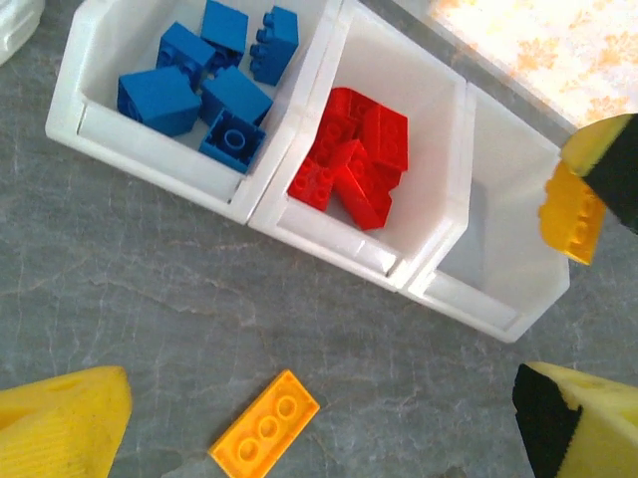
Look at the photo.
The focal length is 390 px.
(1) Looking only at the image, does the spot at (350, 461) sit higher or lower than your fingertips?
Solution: Lower
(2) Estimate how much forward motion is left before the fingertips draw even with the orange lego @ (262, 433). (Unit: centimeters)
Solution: 8.6
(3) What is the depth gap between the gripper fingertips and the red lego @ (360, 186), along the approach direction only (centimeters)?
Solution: 20.5
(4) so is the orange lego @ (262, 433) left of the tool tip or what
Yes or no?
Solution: Yes
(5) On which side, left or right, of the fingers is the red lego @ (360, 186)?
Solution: right
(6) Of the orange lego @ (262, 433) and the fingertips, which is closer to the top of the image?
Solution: The fingertips
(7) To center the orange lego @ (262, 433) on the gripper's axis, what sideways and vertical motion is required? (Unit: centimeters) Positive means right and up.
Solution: [-3.3, -12.9]
